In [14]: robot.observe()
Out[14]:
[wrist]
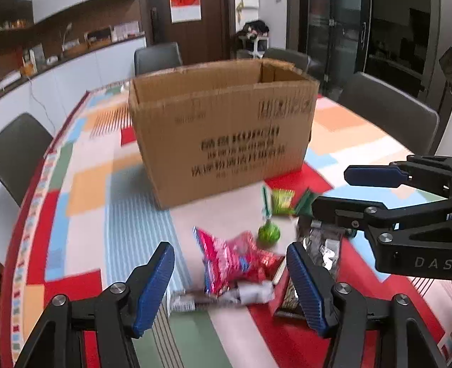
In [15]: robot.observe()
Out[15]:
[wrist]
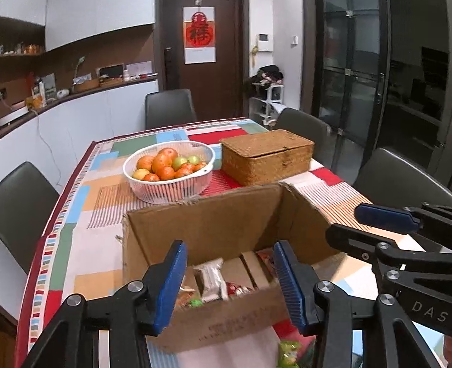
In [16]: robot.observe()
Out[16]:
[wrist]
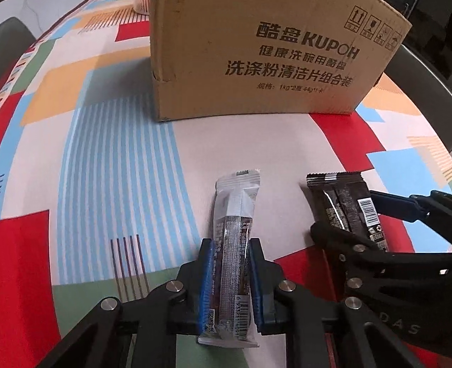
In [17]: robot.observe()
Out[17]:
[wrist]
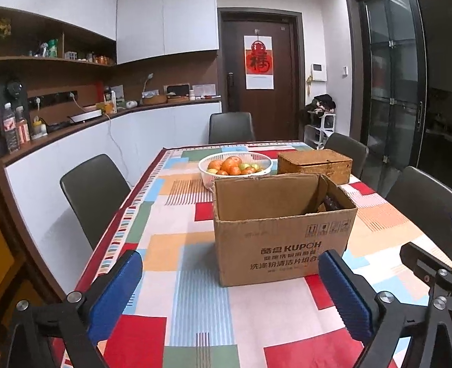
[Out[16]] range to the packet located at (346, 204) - 14.5 centimeters
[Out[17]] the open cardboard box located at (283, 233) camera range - 30.9 centimeters
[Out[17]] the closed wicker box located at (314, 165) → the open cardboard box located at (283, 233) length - 42.9 centimeters
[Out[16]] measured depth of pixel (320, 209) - 15.1 centimeters
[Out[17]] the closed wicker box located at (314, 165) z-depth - 66.3 centimeters
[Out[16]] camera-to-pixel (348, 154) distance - 19.6 centimeters
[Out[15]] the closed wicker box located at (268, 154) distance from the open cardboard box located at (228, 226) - 28.9 centimeters
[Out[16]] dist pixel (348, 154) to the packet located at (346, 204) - 7.6 centimeters
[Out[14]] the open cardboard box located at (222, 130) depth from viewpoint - 23.9 centimeters
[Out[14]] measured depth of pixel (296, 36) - 160.0 centimeters
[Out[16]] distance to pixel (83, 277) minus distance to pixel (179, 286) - 2.9 centimeters
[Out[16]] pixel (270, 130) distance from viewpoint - 19.3 centimeters
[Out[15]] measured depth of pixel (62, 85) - 153.4 centimeters
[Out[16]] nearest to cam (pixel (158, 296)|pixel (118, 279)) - pixel (158, 296)
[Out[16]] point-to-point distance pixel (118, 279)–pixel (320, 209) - 14.6 centimeters
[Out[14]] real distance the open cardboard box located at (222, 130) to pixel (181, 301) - 18.4 centimeters
